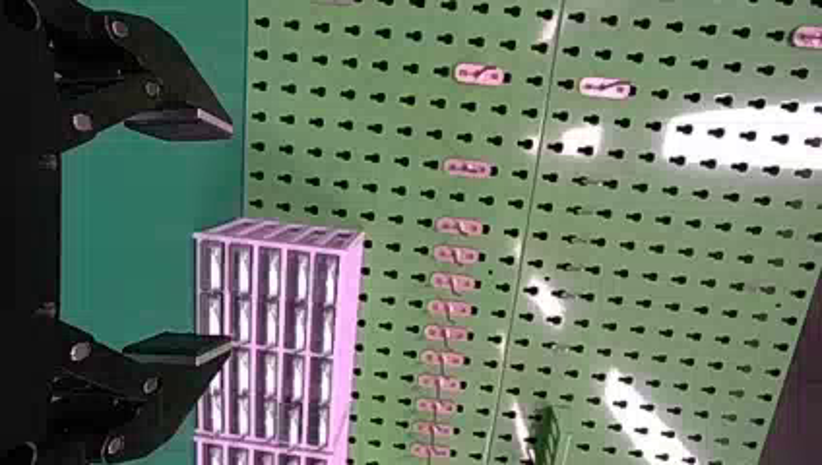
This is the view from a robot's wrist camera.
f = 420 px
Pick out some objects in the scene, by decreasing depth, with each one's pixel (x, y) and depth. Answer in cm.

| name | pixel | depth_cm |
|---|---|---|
| pink pegboard hook | [427, 429] | 80.2 |
| pink pegboard hook | [425, 405] | 79.2 |
| pink pegboard hook | [450, 384] | 78.1 |
| pink pegboard hook | [431, 357] | 77.6 |
| pink pegboard hook | [433, 332] | 76.6 |
| pink pegboard hook | [444, 309] | 75.4 |
| pink pegboard hook | [456, 283] | 74.1 |
| pink pegboard hook | [446, 254] | 73.3 |
| pink pegboard hook | [448, 225] | 72.3 |
| green pegboard | [592, 227] | 70.7 |
| pink pegboard hook | [456, 167] | 70.3 |
| pink pegboard hook | [470, 74] | 66.6 |
| pink pegboard hook | [600, 88] | 66.4 |
| pink drawer cabinet | [285, 295] | 60.4 |

